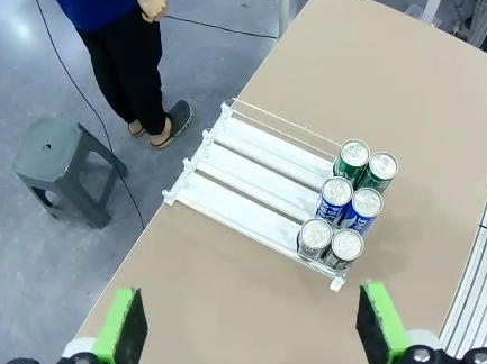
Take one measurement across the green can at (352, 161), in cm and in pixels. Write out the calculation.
Actual span: about 5.0 cm
Opposite edges: (339, 155), (365, 167)
Span in pixels = sqrt((365 - 339)^2 + (167 - 155)^2) = 29 px
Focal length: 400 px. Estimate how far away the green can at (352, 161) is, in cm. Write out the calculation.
Distance from the camera = focal length * actual span / span in pixels = 400 * 5.0 / 29 = 69.0 cm
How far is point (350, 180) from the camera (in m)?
0.717
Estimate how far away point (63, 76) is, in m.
2.061
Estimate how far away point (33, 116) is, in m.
1.955
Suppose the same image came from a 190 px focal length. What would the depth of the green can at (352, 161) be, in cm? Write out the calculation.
Distance from the camera = focal length * actual span / span in pixels = 190 * 5.0 / 29 = 32.8 cm
